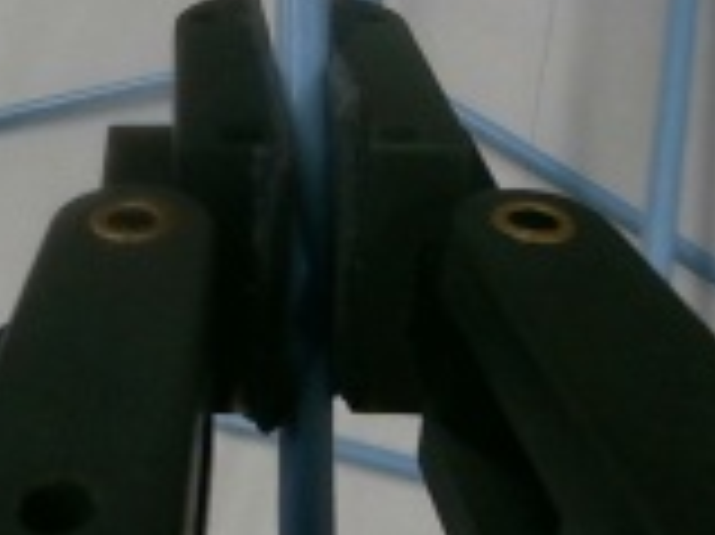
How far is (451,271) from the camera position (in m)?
0.081

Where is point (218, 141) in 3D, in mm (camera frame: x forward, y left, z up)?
(86, 13, 11)

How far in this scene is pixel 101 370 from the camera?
0.063 metres

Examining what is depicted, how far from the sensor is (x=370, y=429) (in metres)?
0.232

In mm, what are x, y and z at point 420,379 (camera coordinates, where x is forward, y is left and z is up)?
(91, -5, -10)

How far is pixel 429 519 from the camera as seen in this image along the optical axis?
22.5 cm

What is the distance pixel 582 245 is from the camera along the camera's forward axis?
80mm

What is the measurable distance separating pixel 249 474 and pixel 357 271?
148mm

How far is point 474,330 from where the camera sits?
0.078m

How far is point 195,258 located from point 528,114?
0.195 m

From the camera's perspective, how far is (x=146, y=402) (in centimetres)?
6.1

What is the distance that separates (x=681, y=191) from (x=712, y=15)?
0.052 m

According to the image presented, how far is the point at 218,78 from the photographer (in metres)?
0.097

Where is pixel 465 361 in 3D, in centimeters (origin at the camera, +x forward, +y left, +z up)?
(8.2, -0.8, -0.7)

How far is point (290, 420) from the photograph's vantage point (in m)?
0.098

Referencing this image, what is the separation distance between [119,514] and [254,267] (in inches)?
1.47

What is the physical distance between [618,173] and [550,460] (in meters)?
0.196
